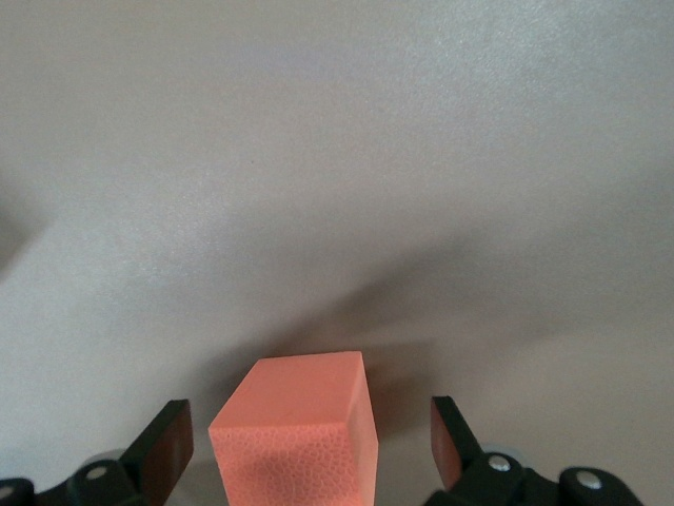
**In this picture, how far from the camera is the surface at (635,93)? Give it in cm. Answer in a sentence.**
The depth of the surface at (635,93) is 17.1 cm.

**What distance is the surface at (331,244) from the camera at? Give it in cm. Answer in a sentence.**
The surface at (331,244) sits 20.6 cm from the camera.

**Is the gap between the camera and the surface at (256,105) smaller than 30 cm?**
Yes

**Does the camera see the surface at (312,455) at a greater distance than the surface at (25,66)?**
No

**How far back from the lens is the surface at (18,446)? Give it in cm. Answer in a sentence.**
In this image, the depth of the surface at (18,446) is roughly 27.2 cm.

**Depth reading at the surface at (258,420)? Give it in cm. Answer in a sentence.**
In this image, the depth of the surface at (258,420) is roughly 17.1 cm.

